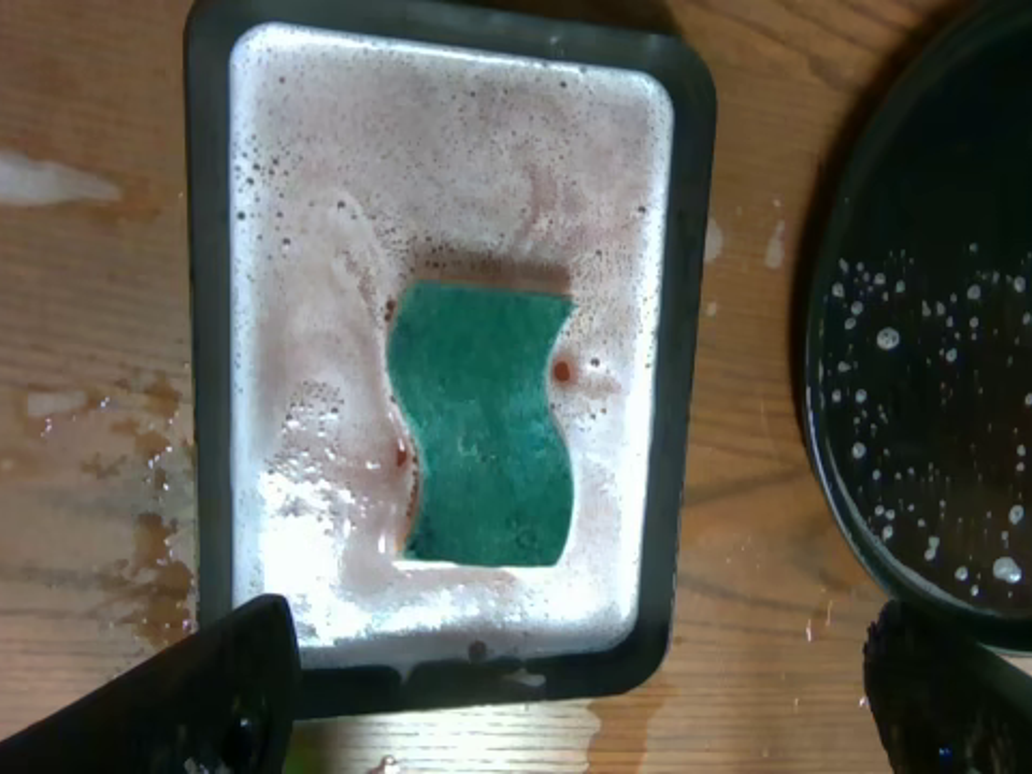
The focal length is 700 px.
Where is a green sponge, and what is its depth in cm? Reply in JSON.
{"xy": [471, 342], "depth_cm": 27.2}
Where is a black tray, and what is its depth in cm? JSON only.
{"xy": [452, 684], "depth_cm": 29.9}
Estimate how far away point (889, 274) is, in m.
0.338
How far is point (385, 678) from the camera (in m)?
0.297
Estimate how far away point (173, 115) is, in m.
0.259
